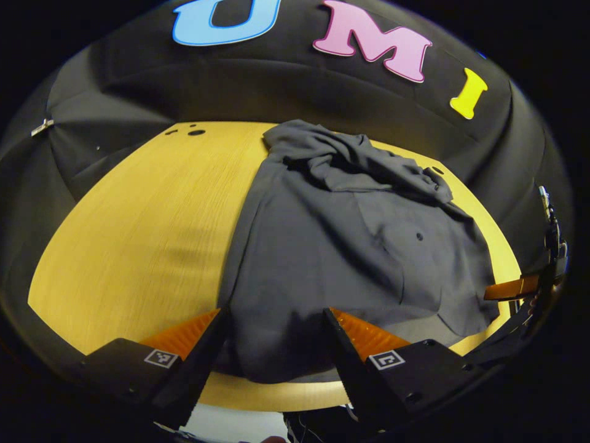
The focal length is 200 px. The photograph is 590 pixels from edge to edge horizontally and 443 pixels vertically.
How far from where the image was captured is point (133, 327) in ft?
0.377

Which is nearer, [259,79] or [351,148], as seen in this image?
[351,148]

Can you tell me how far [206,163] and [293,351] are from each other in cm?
36.8

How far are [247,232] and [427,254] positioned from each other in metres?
0.249

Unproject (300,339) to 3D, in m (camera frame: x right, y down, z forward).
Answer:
(0.007, 0.114, 0.140)

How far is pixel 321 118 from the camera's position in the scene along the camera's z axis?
1.842ft

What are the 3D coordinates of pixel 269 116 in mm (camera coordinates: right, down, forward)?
(-74, -388, 553)

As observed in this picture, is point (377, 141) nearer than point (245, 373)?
No

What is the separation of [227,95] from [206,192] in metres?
0.439

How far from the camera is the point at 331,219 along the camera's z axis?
0.843 ft

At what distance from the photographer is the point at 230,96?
1.530 feet

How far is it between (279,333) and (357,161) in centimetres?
33.2

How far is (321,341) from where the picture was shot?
0.140 m

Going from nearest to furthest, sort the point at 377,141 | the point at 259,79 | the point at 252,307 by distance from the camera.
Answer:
the point at 252,307 → the point at 259,79 → the point at 377,141

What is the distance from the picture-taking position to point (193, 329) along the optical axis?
0.094 metres

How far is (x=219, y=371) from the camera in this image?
107 millimetres

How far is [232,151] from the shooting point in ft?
1.270

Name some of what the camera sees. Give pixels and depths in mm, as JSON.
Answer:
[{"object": "dark grey button-front garment", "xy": [338, 258], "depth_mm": 219}]
